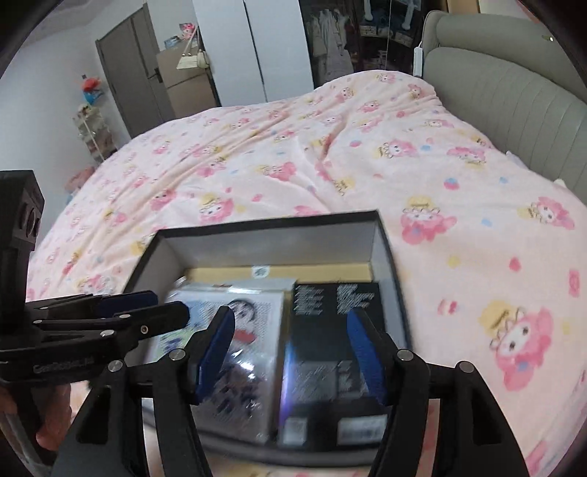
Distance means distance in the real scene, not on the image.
d(the spot at pixel <148, 160>, the spot at pixel <151, 358>) = 822 mm
the spot at pixel <240, 441> camera depth = 154 mm
the spot at pixel <151, 358> or the spot at pixel <229, 124> farther away = The spot at pixel <229, 124>
